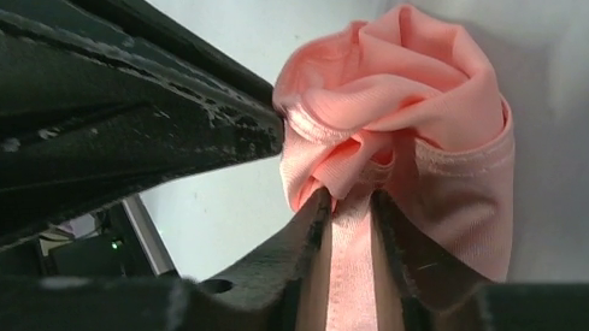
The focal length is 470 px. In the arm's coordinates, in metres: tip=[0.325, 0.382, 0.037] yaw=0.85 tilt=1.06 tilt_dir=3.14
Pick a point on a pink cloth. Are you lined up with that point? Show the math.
Pink cloth: pixel (390, 102)
Spot straight below the gripper: (351, 196)
Gap right in the image ≈ 0.028 m
Gap up in the image ≈ 0.032 m
Image right, in the arm's axes = (cos(yaw), sin(yaw)) = (cos(0.85), sin(0.85)) = (0.660, 0.751)
Image up, in the arm's axes = (-sin(yaw), cos(yaw)) = (-0.751, 0.660)
Move = gap right × image right + gap up × image up = 0.028 × (0.660, 0.751) + 0.032 × (-0.751, 0.660) = (-0.006, 0.042) m
Goal = tip + move = (0.325, 0.382) + (-0.006, 0.042) = (0.319, 0.424) m
Length of the move = √((-0.006)² + 0.042²) = 0.042 m
Lined up (within 0.02 m)? 0.042 ≥ 0.02, so no
